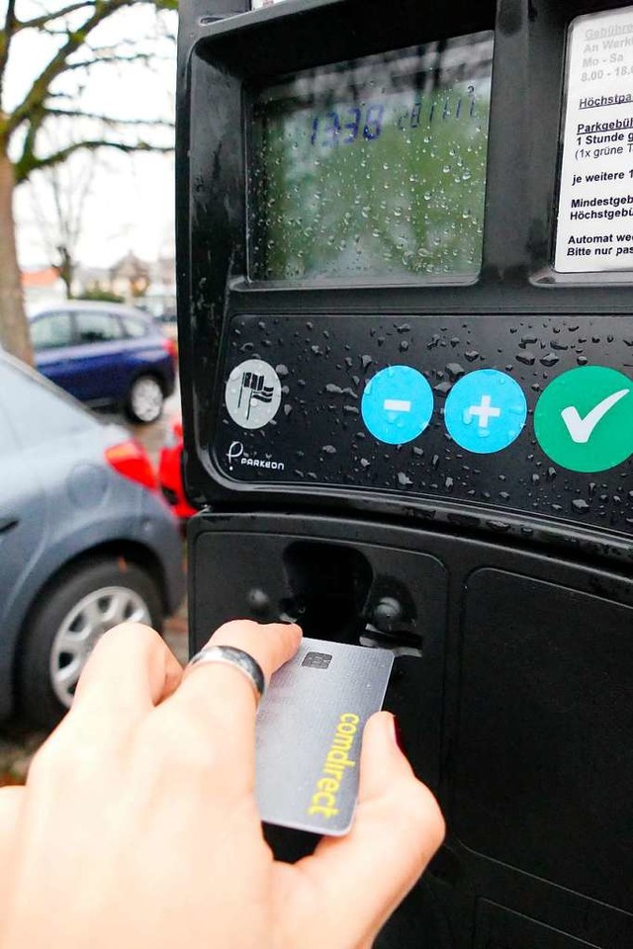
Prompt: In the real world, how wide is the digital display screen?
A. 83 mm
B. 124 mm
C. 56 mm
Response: B

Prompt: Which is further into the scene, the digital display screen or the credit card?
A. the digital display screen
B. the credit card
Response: A

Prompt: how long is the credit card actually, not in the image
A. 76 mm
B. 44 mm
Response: A

